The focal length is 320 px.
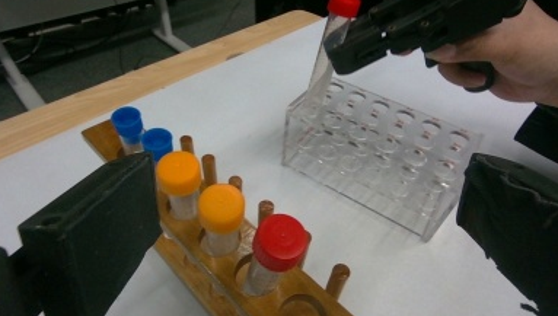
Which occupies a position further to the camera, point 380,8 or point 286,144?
point 286,144

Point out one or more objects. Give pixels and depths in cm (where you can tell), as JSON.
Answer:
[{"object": "tube", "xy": [331, 37], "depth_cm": 22.9}, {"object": "clear plastic rack", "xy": [385, 160]}, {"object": "wooden rack", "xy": [210, 268], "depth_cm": 16.0}]

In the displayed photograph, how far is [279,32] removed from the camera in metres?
0.60

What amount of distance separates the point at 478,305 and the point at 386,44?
207 millimetres

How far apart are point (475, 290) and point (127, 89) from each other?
46.1 centimetres

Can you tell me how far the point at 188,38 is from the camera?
73.24 inches

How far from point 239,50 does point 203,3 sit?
2014 millimetres

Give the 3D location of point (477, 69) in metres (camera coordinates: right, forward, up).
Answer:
(0.160, 0.254, 0.072)

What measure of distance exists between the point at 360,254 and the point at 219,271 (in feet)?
0.48

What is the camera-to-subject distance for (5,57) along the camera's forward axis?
50.48 inches

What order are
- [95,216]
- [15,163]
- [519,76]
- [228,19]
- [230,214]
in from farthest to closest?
[228,19]
[15,163]
[519,76]
[230,214]
[95,216]

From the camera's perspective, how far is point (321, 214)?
0.29 meters

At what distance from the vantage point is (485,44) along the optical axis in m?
0.22

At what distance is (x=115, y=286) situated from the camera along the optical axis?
69mm

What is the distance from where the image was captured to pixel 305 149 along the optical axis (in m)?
0.30

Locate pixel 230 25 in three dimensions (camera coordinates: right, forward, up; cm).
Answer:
(-30.9, 201.8, 85.3)

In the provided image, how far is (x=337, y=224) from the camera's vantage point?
283 millimetres

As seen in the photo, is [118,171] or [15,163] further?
[15,163]
